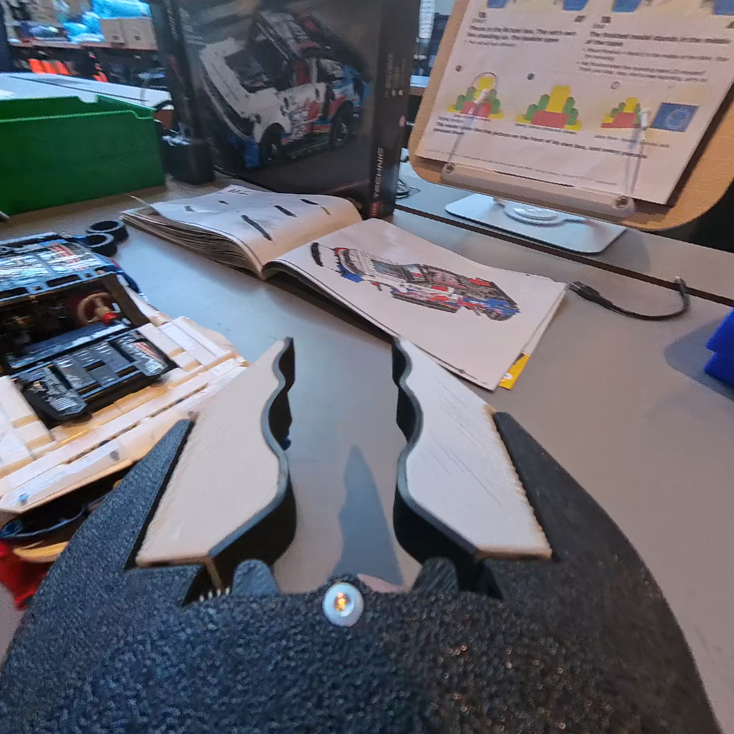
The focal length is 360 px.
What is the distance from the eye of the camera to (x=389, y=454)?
0.221 metres

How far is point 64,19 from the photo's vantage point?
3.680 metres

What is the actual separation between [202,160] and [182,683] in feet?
2.328

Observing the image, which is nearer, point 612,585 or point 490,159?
point 612,585

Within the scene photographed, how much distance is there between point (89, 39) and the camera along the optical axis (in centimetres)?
277.7

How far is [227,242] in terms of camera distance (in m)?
0.368

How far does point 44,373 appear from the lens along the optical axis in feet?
0.487

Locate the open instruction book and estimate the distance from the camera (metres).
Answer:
(336, 270), 0.356 metres

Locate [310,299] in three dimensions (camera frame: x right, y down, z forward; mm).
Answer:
(-58, -66, 351)

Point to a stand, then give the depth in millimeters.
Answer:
[534, 192], 423 millimeters

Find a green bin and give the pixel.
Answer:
(38, 151)

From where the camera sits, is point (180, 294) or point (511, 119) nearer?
point (180, 294)

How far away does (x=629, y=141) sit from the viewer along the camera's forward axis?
0.396 m

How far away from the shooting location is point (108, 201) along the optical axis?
1.681 feet

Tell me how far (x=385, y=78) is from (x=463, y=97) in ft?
0.370

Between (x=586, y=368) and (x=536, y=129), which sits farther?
(x=536, y=129)

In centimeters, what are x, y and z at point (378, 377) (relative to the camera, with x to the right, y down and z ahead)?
(0.7, 0.8, 27.3)

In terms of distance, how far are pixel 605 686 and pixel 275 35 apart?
2.062 ft

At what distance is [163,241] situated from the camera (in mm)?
427

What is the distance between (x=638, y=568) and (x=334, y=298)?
0.292 meters

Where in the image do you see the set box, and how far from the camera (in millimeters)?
[290,68], 463 millimeters
